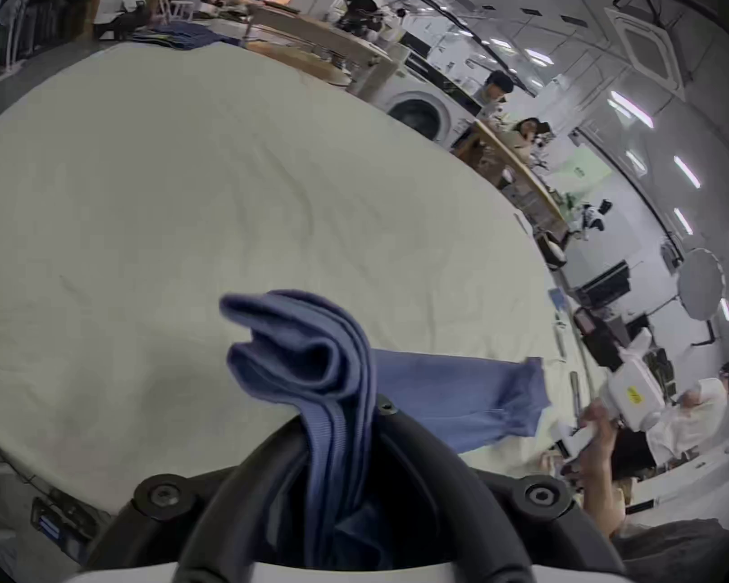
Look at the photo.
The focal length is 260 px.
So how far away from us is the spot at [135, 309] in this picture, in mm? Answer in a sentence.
The depth of the spot at [135, 309] is 167 millimeters.
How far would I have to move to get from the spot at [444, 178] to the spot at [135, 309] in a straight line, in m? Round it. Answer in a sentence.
The direct distance between the spot at [444, 178] and the spot at [135, 309] works out to 0.84 meters.
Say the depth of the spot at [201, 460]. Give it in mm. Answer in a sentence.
Looking through the camera, the spot at [201, 460] is about 150 millimeters away.
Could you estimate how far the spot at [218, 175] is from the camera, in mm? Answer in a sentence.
The camera sees the spot at [218, 175] at a depth of 279 millimeters.
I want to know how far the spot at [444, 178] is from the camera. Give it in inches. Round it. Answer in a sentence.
The spot at [444, 178] is at a depth of 30 inches.
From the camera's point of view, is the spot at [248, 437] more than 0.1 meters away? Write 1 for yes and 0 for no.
1
